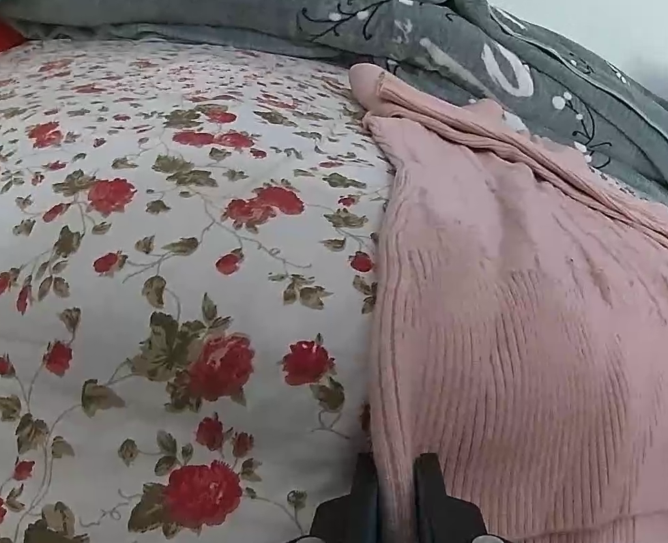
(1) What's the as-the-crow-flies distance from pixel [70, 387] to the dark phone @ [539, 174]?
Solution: I don't see a dark phone.
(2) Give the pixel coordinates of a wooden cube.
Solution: I can't spot any wooden cube.
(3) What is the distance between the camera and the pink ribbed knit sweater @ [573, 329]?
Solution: About 13.8 centimetres.
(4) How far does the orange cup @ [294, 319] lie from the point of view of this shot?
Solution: I don't see an orange cup.
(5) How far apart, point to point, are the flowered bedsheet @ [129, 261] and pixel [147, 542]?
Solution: About 8.4 centimetres.
